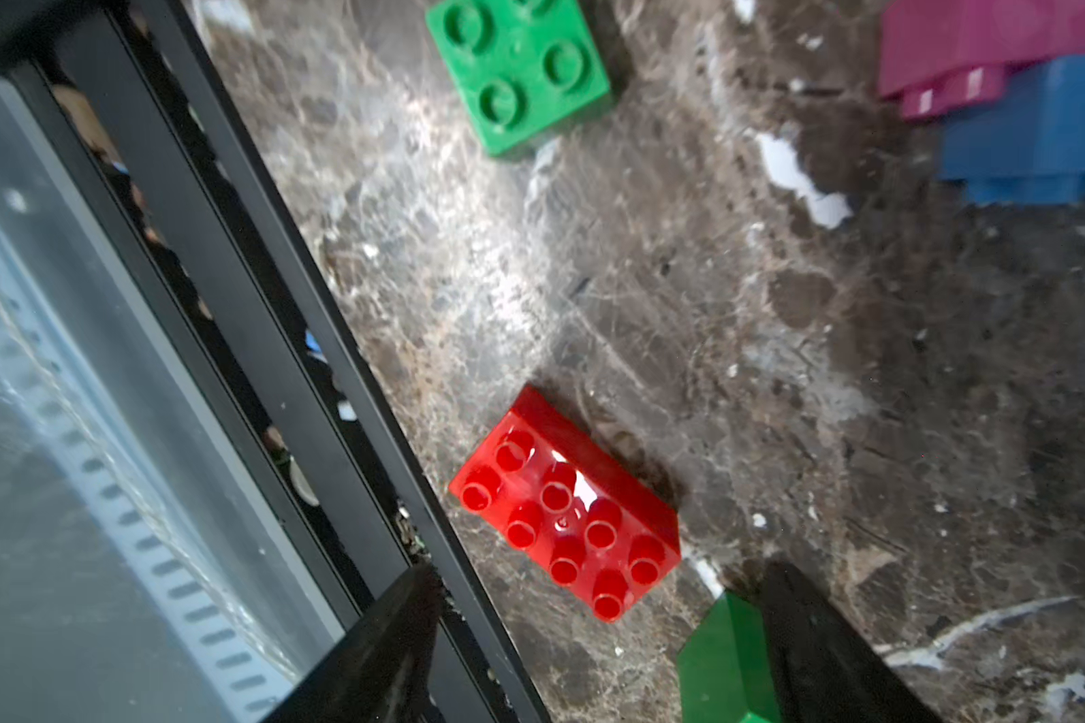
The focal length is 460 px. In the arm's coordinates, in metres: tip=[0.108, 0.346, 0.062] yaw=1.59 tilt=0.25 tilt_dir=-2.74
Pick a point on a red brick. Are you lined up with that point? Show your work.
Red brick: pixel (567, 507)
Where the gripper would land: (607, 495)
Error right in the image ≈ -0.010 m
Error up in the image ≈ -0.001 m
Image right, in the arm's axes = (cos(yaw), sin(yaw)) = (cos(1.59), sin(1.59)) = (-0.019, 1.000)
Image up, in the arm's axes = (-sin(yaw), cos(yaw)) = (-1.000, -0.019)
Move = error right · image right + error up · image up = -0.010 · (-0.019, 1.000) + (-0.001) · (-1.000, -0.019) = (0.001, -0.010) m
New position = tip + move = (0.108, 0.346) + (0.001, -0.010) = (0.109, 0.336) m
Distance to move = √(0.001² + (-0.010)²) = 0.010 m
Lined up (within 0.02 m)? 0.010 < 0.02, so yes
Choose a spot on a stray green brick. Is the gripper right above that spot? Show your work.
Stray green brick: pixel (723, 663)
Where the gripper would land: (607, 495)
Error right in the image ≈ 0.035 m
Error up in the image ≈ -0.049 m
Image right, in the arm's axes = (cos(yaw), sin(yaw)) = (cos(1.59), sin(1.59)) = (-0.019, 1.000)
Image up, in the arm's axes = (-sin(yaw), cos(yaw)) = (-1.000, -0.019)
Move = error right · image right + error up · image up = 0.035 · (-0.019, 1.000) + (-0.049) · (-1.000, -0.019) = (0.048, 0.036) m
New position = tip + move = (0.108, 0.346) + (0.048, 0.036) = (0.156, 0.382) m
Distance to move = √(0.048² + 0.036²) = 0.060 m
Lined up (within 0.02 m)? 0.060 ≥ 0.02, so no
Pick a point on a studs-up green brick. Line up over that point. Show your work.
Studs-up green brick: pixel (519, 41)
Where the gripper would land: (607, 495)
Error right in the image ≈ -0.021 m
Error up in the image ≈ 0.105 m
Image right, in the arm's axes = (cos(yaw), sin(yaw)) = (cos(1.59), sin(1.59)) = (-0.019, 1.000)
Image up, in the arm's axes = (-sin(yaw), cos(yaw)) = (-1.000, -0.019)
Move = error right · image right + error up · image up = -0.021 · (-0.019, 1.000) + 0.105 · (-1.000, -0.019) = (-0.105, -0.023) m
New position = tip + move = (0.108, 0.346) + (-0.105, -0.023) = (0.003, 0.323) m
Distance to move = √((-0.105)² + (-0.023)²) = 0.107 m
Already lined up (within 0.02 m)? 0.107 ≥ 0.02, so no
